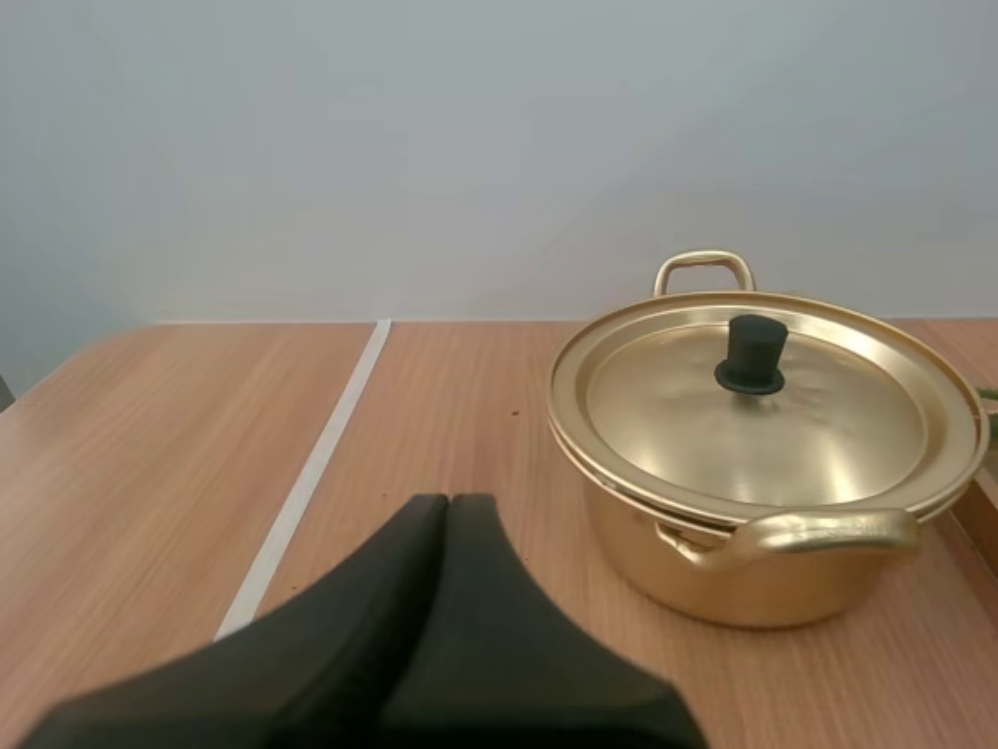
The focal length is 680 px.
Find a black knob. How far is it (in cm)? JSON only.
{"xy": [751, 351], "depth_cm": 26.2}
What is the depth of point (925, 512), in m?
0.214
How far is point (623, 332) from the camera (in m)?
0.324
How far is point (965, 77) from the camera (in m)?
0.394
